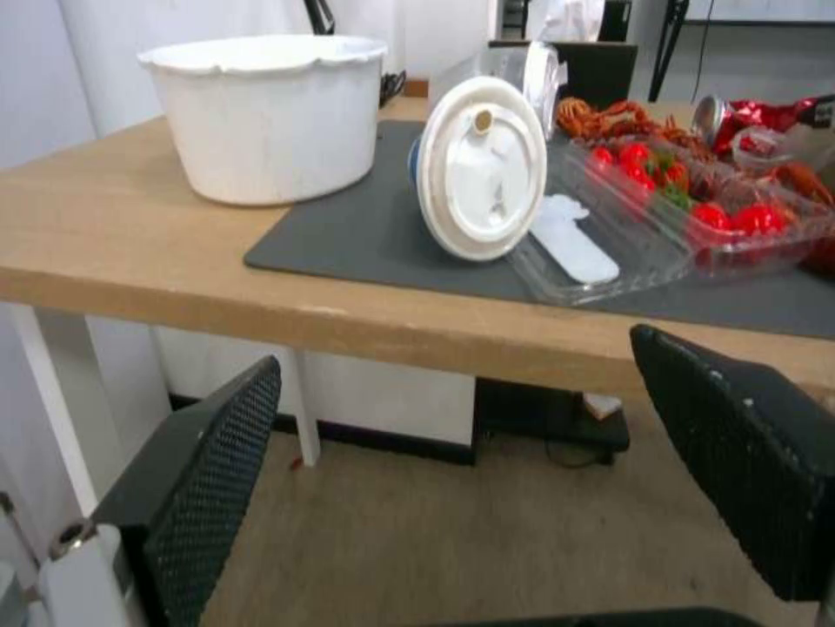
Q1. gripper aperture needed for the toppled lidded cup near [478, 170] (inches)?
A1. The true width of the toppled lidded cup near [478, 170] is 3.4 inches.

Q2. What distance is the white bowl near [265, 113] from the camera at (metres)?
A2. The white bowl near [265, 113] sits 0.336 metres from the camera.

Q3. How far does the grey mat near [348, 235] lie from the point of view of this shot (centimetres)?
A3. The distance from the camera to the grey mat near [348, 235] is 33.5 centimetres.

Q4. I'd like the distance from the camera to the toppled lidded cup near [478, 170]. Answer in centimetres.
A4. The toppled lidded cup near [478, 170] appears at a camera distance of 26.8 centimetres.

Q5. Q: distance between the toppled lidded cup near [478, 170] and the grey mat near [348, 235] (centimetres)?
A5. The toppled lidded cup near [478, 170] and the grey mat near [348, 235] sit about 11.7 centimetres from each other.

